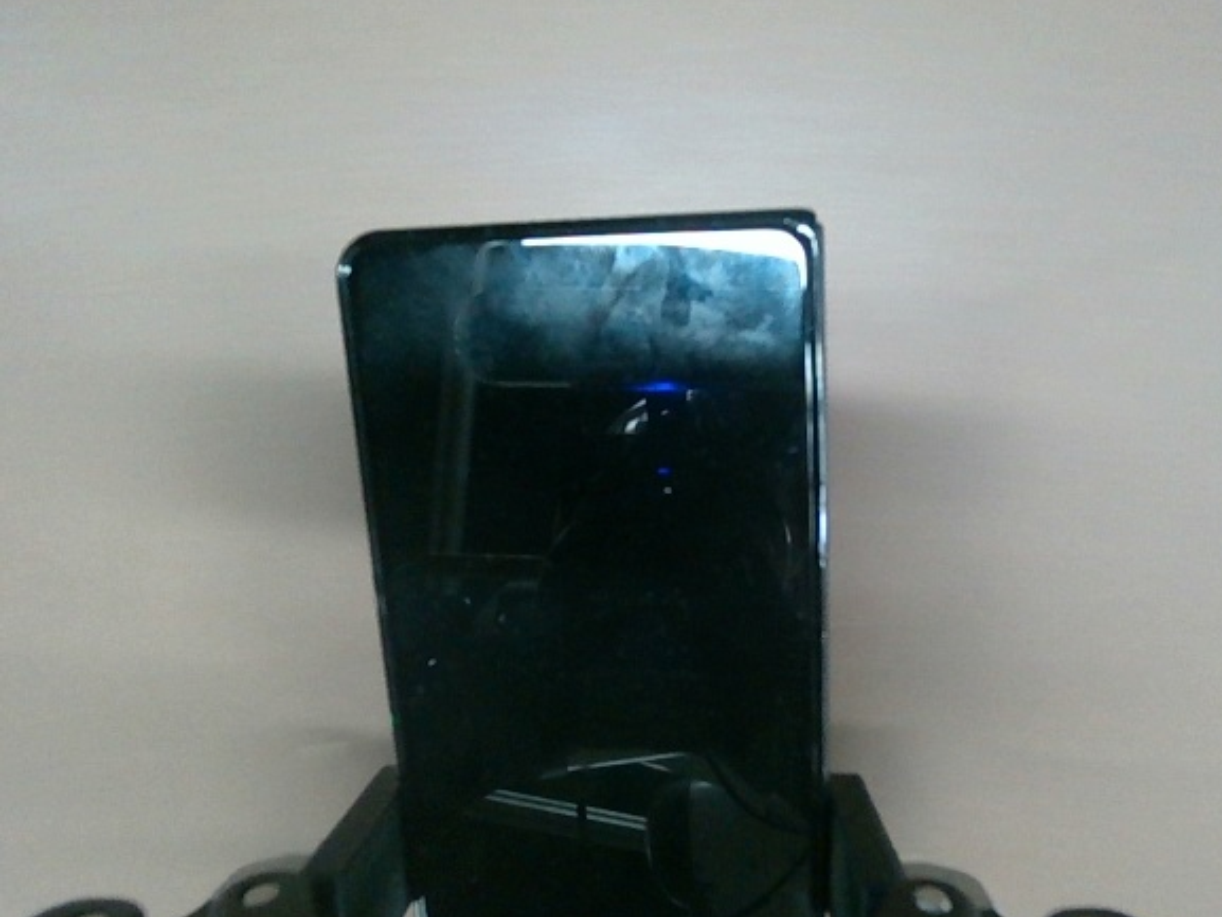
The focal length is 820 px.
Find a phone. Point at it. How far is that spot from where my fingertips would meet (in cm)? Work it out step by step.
Where the fingertips would meet: at (629, 803), depth ≈ 16.4 cm
Phone: at (589, 397), depth ≈ 11.2 cm
Forward = object depth - fingertip depth = 11.2 - 16.4 = -5.2 cm
Right of the fingertips ≈ -0.2 cm
Down from the fingertips ≈ -7.4 cm
Distance = sqrt(forward^2 + right^2 + down^2) = sqrt((-5.2)^2 + (-0.2)^2 + (-7.4)^2) = 9.0 cm
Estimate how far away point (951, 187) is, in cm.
15.2
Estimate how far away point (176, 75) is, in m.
0.147
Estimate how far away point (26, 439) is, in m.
0.159
